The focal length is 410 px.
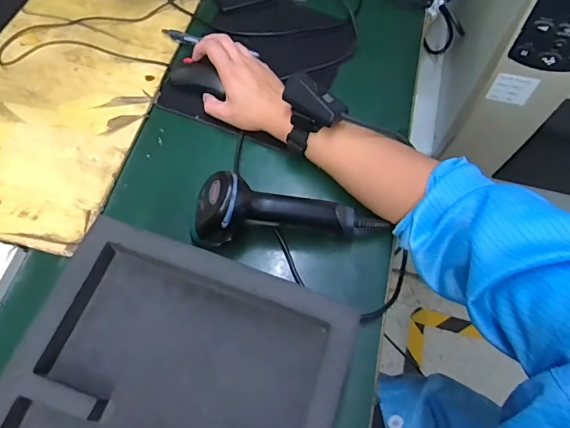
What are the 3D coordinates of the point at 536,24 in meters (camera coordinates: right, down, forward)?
(0.252, -0.190, 0.408)

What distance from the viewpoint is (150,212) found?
462 millimetres

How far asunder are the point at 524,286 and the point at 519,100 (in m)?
0.282

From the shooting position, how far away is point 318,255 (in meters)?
0.457

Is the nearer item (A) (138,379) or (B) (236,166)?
(A) (138,379)

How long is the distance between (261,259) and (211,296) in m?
0.142

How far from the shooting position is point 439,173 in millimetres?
388

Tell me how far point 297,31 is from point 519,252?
46.8cm

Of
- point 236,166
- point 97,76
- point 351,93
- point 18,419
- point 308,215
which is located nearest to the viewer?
point 18,419

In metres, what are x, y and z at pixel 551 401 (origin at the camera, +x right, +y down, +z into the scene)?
(0.158, 0.110, 0.240)

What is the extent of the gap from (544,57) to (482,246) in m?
0.255

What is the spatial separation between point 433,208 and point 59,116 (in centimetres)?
45.9

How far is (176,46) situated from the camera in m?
0.571

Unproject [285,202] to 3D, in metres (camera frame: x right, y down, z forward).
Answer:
(0.000, -0.011, 0.418)

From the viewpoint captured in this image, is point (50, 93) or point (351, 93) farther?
point (351, 93)

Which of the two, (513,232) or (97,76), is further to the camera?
(97,76)

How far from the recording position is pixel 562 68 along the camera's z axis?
0.435m

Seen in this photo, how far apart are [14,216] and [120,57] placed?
255 mm

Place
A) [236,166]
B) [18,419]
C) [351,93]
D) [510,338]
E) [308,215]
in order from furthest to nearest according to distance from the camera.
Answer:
[351,93] → [236,166] → [308,215] → [510,338] → [18,419]

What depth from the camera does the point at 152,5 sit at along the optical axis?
608 millimetres

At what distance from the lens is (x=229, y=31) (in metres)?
0.609

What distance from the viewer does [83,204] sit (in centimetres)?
46.0

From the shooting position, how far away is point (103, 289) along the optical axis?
1.052 feet
